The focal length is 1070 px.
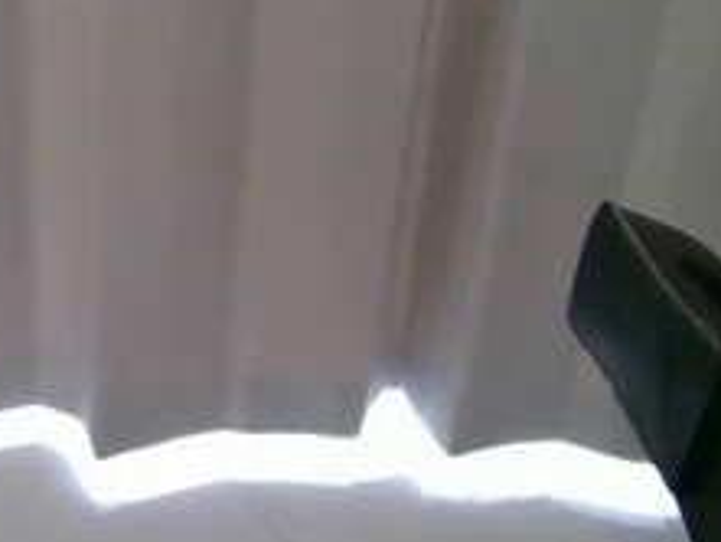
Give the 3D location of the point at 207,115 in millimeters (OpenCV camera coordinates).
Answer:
(-148, -151, 1026)

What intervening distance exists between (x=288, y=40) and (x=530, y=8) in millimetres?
220

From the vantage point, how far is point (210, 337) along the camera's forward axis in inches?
44.92

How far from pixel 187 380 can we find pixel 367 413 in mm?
212

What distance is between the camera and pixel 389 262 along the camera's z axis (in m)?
1.146

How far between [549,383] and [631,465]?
5.72 inches

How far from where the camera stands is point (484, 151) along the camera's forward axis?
1100mm

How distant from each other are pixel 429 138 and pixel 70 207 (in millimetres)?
364

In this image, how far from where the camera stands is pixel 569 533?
1.217 metres

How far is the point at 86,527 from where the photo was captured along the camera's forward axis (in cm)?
108.1

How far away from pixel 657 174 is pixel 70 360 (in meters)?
0.622

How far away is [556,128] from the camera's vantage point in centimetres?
109.5

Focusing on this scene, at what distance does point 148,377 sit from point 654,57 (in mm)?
589

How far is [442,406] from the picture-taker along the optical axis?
123.5 cm

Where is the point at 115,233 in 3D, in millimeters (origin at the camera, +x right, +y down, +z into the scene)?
(-246, -38, 1053)

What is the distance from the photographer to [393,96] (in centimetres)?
105.0

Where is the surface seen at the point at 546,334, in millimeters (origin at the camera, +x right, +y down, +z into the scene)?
(189, 68, 1205)

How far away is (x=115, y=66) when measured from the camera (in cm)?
98.4
